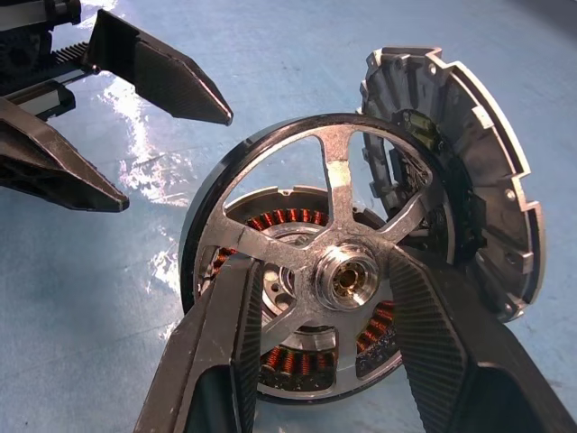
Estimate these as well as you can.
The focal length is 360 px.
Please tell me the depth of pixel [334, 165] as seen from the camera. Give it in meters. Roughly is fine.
0.09 meters
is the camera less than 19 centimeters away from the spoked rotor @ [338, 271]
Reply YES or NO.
YES
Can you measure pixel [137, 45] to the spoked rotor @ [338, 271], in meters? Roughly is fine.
0.13 meters
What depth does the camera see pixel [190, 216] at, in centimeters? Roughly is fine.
8 centimeters
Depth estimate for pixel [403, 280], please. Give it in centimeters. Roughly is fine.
8 centimeters
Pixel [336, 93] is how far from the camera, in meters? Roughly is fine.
0.29 meters
